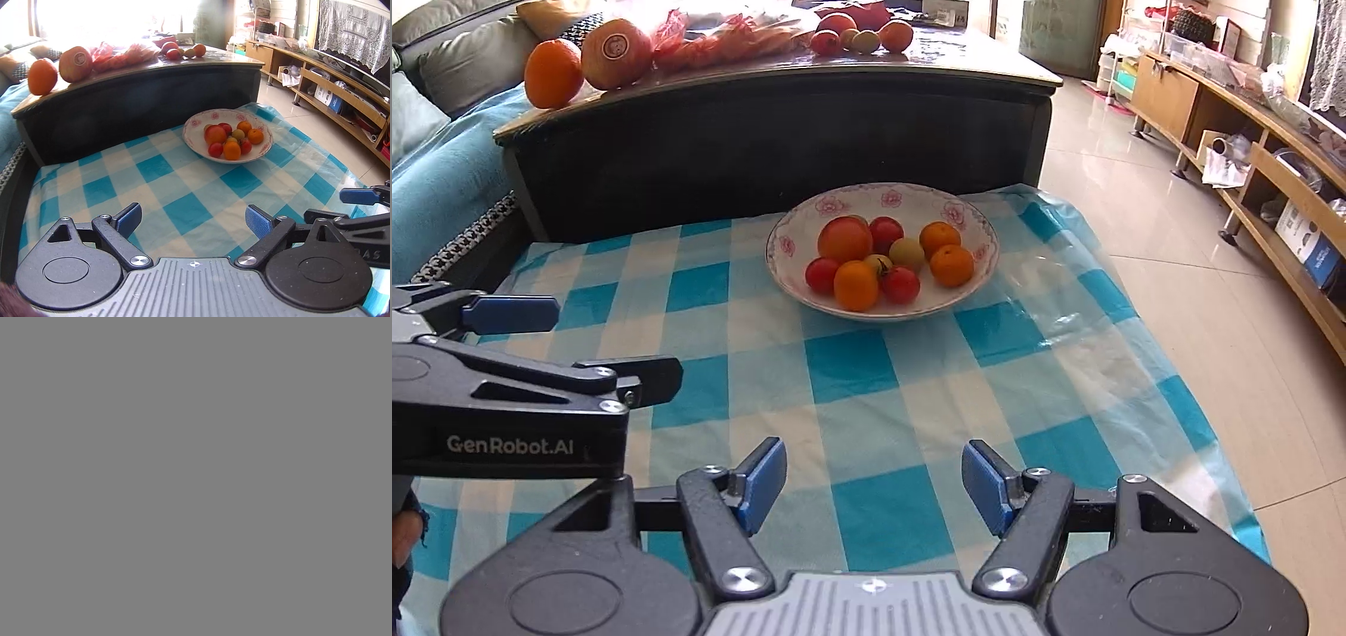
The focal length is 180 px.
1. Give the depth of the blue-and-white checked cloth @ x=195, y=185 relative to the camera.
A: 546 mm B: 303 mm
B
2. Give the depth of the spot at pixel x=188, y=13 relative to the camera.
A: 1027 mm B: 2003 mm C: 3905 mm D: 527 mm
B
3. Give the depth of the spot at pixel x=271, y=172 relative to the camera.
A: 319 mm B: 553 mm C: 960 mm
A
